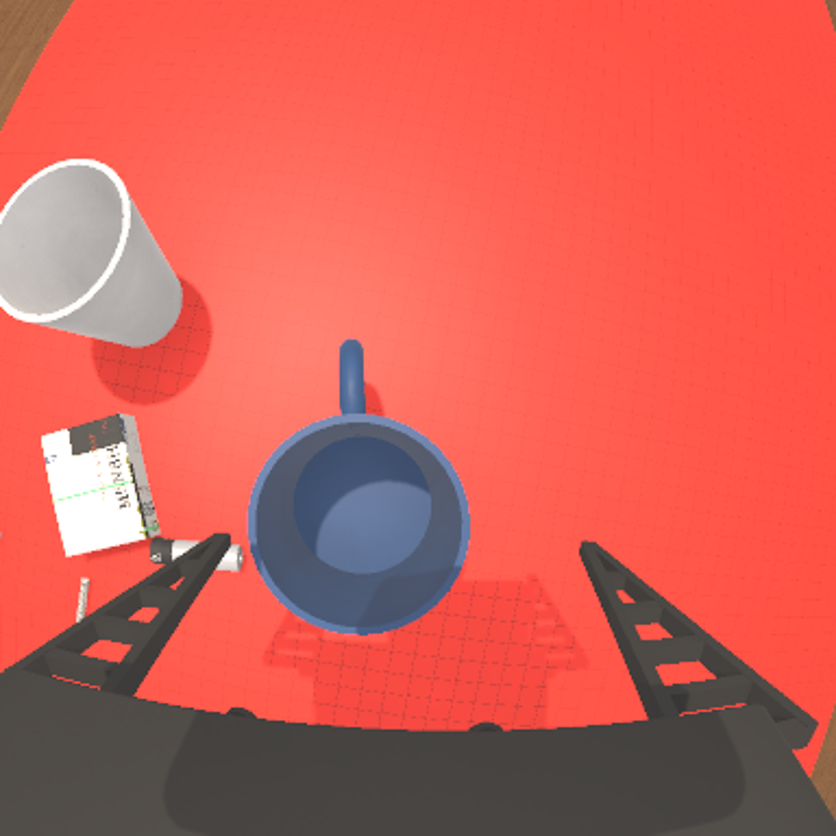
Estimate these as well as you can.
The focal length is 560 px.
To bring the tool in line with the cup near 72,253, nudge it left.
Measured from the fingertips, the battery near 175,547 is 17 cm away.
Pointing the fingers straight at the bolt near 83,599 calls for a shift of 19 cm left and 9 cm down.
